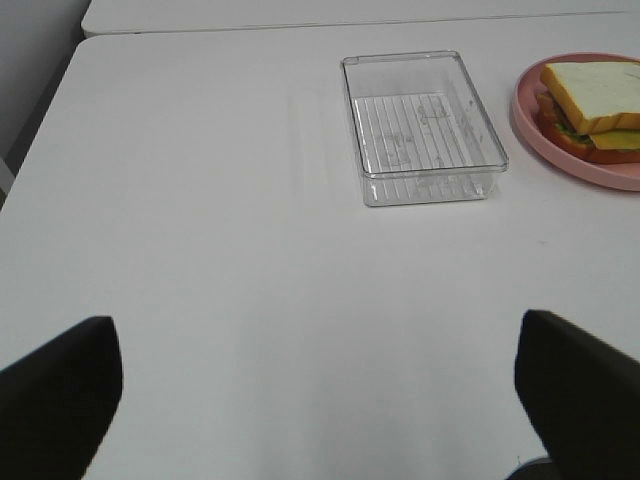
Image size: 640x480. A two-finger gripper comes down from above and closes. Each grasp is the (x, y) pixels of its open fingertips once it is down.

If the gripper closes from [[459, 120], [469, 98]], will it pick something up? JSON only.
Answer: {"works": false, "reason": "finger_hits_object"}

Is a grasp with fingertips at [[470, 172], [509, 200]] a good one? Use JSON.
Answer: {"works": true}

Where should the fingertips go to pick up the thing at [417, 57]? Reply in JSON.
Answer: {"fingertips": [[451, 143], [502, 134]]}

